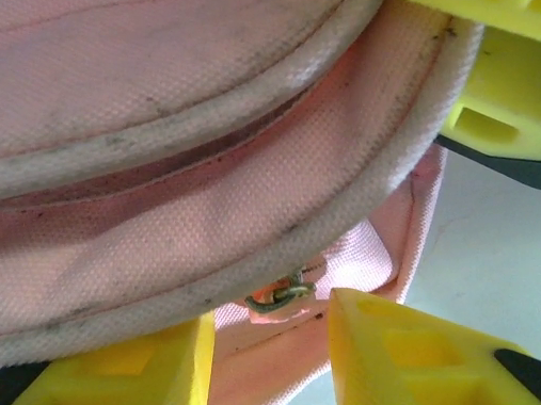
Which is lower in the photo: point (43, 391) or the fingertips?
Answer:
Point (43, 391).
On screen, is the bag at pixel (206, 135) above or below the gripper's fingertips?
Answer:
Above.
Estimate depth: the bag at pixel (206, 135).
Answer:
6.1 cm.
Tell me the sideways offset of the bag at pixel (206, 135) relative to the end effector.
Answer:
Left by 1.0 cm.
